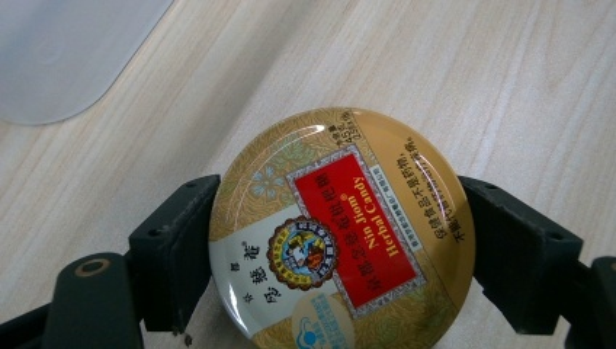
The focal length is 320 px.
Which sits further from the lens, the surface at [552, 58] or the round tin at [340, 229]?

The surface at [552, 58]

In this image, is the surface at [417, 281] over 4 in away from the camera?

No

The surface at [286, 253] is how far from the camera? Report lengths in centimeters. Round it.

About 8 cm

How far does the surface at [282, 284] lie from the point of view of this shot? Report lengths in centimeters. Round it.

About 8 cm

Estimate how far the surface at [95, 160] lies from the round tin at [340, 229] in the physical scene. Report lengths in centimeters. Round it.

About 9 cm

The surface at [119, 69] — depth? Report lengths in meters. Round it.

About 0.11 m

